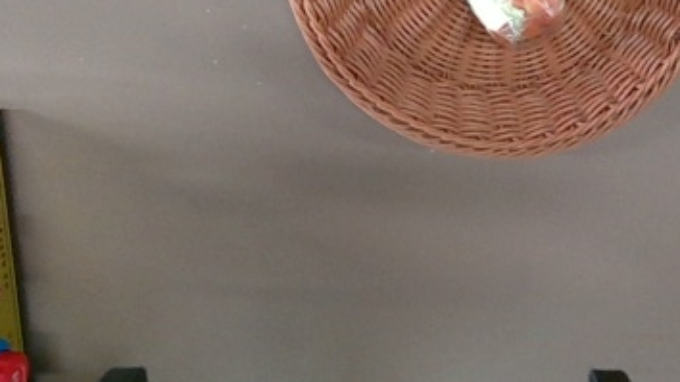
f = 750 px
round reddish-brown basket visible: yes
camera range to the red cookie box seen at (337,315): no red cookie box in view
